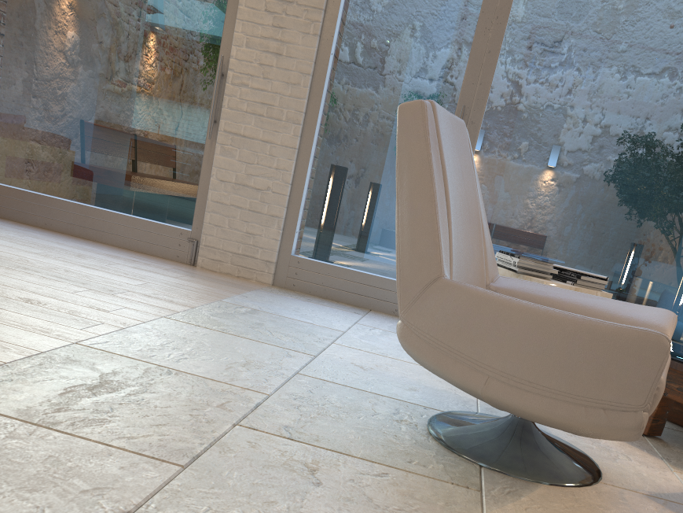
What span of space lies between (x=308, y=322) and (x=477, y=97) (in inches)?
70.7

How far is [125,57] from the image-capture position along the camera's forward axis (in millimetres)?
4854

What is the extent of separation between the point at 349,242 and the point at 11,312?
2475 millimetres

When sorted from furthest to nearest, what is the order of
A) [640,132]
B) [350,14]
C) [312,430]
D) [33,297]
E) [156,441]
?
[350,14], [640,132], [33,297], [312,430], [156,441]

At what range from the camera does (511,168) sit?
4.44 m

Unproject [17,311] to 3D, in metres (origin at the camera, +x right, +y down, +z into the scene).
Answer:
(-1.20, 0.21, 2.56)

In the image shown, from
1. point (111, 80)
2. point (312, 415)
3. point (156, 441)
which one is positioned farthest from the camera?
point (111, 80)

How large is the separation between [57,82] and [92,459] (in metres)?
4.08

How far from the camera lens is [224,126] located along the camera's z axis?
465cm

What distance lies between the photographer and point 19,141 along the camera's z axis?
198 inches

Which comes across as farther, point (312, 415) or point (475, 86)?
point (475, 86)

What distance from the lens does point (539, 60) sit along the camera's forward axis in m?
4.39

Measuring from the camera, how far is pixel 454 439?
207 cm

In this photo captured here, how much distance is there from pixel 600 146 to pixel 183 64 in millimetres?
2692

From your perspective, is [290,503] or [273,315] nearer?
[290,503]

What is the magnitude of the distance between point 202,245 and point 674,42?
10.2 feet

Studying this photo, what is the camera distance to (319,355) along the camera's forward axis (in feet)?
9.60

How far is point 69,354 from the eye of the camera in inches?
85.6

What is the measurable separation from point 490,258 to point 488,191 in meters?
2.04

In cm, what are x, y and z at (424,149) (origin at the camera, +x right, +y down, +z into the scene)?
(24, -30, 209)

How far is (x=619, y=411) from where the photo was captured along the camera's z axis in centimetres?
159

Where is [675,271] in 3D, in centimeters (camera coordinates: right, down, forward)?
(206, 10, 428)

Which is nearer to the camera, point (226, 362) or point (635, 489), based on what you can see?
point (635, 489)
